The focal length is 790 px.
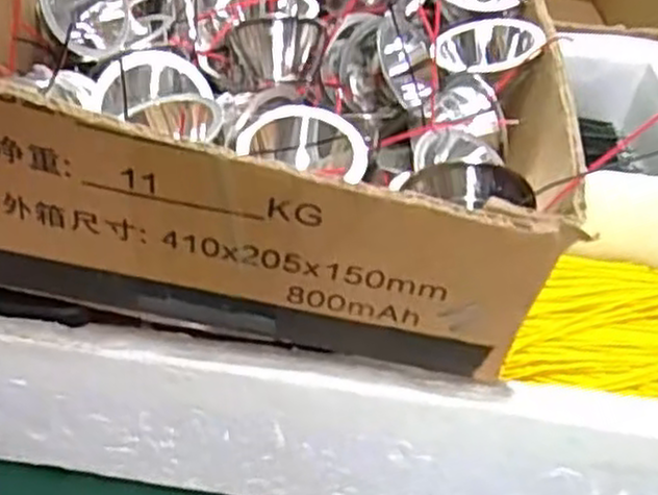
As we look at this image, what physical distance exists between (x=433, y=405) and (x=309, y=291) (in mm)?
61

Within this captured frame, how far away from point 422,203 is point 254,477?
5.83 inches

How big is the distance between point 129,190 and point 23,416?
12.4 centimetres

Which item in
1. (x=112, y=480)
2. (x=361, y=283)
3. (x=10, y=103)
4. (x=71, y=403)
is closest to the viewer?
(x=10, y=103)

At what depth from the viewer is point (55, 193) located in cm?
24.1

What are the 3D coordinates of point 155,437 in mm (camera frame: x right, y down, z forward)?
(-68, 72, 306)

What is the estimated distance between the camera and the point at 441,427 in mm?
287

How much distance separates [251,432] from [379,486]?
54 mm

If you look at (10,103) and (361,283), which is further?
(361,283)

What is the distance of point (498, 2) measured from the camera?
355mm

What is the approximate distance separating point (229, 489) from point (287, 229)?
134 millimetres

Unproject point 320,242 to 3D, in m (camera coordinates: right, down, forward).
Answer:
(-0.003, -0.002, 0.242)

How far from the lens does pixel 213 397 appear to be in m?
0.288

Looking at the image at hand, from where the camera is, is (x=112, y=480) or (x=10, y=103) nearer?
(x=10, y=103)

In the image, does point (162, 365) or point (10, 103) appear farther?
point (162, 365)

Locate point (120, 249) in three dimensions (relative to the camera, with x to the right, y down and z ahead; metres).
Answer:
(-0.070, 0.000, 0.256)

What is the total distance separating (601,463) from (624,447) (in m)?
0.011

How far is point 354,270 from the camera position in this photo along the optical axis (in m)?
0.249

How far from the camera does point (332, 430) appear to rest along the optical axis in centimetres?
29.4

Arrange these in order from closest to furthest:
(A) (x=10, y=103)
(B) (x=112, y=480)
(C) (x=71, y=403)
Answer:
1. (A) (x=10, y=103)
2. (C) (x=71, y=403)
3. (B) (x=112, y=480)

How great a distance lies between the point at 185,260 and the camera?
255mm

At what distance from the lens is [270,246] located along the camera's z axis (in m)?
0.245

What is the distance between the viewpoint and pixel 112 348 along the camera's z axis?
0.279 metres
